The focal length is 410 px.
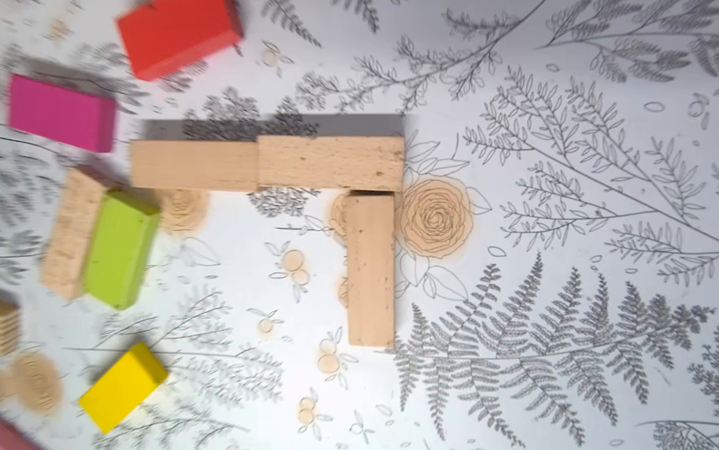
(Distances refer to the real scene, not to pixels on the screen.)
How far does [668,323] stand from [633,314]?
16 millimetres

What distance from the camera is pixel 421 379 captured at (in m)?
0.23

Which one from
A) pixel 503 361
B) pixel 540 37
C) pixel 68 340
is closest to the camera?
pixel 540 37

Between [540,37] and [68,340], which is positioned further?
[68,340]

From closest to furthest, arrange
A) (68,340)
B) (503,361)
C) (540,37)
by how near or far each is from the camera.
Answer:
(540,37), (503,361), (68,340)

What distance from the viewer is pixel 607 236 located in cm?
21.4

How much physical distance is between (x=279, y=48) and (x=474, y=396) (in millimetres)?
206

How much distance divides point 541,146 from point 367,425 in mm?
172

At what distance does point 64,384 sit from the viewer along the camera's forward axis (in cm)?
25.9

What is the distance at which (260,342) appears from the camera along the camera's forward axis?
0.789 feet

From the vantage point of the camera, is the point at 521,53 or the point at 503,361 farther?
the point at 503,361

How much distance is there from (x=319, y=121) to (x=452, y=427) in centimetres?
17.7

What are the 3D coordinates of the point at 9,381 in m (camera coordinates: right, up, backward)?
(-0.253, -0.105, -0.264)

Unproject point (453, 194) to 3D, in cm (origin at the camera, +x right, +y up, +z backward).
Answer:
(4.7, 1.4, -21.8)

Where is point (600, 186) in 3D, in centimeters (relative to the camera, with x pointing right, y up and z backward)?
(11.4, 1.6, -21.1)

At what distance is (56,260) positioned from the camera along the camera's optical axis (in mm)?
230

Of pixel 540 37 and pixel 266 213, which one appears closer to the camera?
pixel 540 37

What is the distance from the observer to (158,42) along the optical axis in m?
0.20

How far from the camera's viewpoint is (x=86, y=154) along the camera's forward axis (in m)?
0.23

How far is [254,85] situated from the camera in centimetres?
21.8

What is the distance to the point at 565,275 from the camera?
0.22 meters

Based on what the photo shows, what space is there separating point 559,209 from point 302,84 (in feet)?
0.47

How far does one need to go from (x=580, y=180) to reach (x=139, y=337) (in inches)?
10.49
